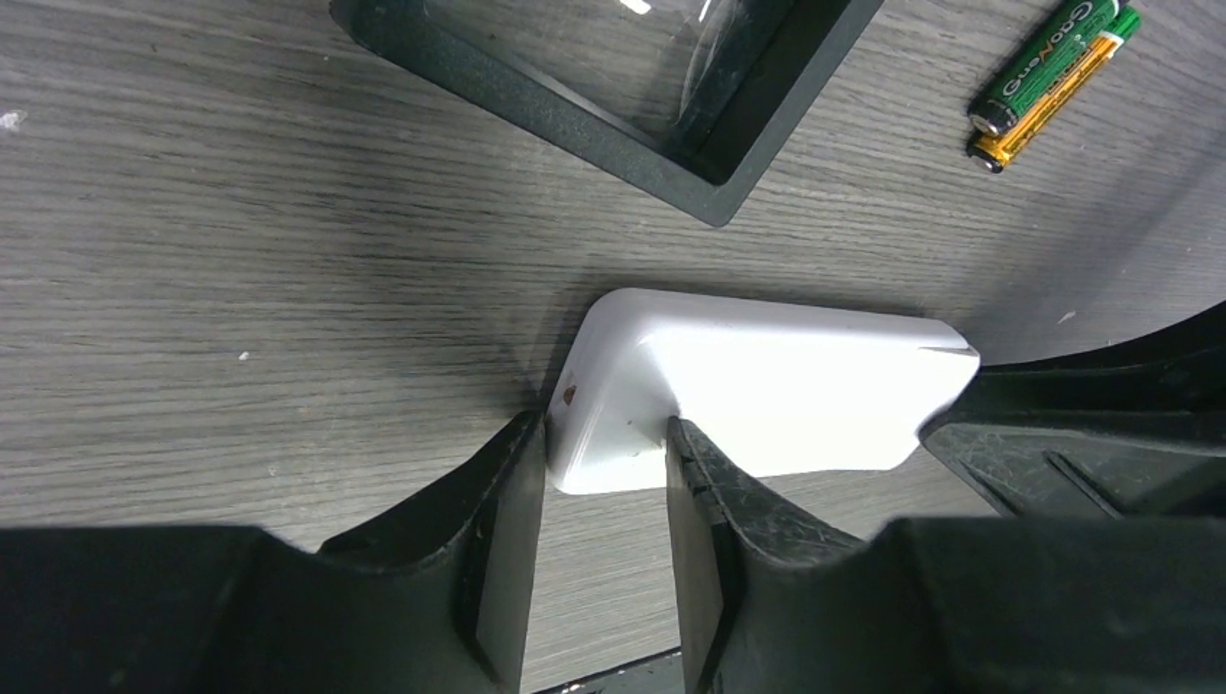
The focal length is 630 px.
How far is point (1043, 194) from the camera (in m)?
0.189
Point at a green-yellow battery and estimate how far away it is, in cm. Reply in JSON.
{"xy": [1035, 68], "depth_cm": 14.3}
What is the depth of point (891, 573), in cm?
3.5
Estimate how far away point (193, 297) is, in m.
0.100
